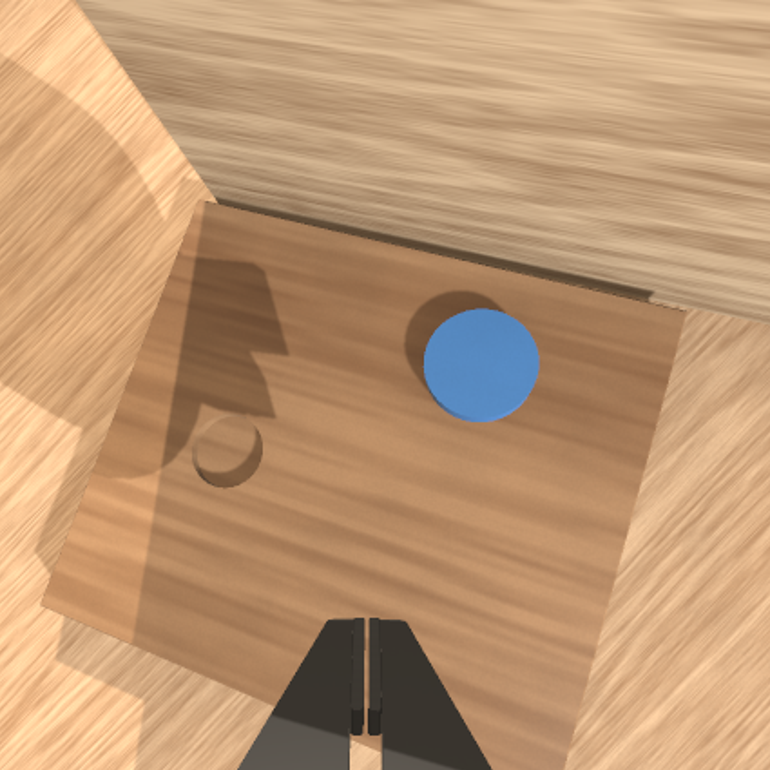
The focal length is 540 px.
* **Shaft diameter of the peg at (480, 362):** 3 cm
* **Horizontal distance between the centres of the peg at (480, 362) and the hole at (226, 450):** 8 cm
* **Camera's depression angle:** 74°
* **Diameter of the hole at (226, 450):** 2 cm
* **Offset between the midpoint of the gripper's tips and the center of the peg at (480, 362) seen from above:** 7 cm
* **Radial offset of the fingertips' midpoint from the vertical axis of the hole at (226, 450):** 7 cm
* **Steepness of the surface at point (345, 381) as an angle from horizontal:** 0°
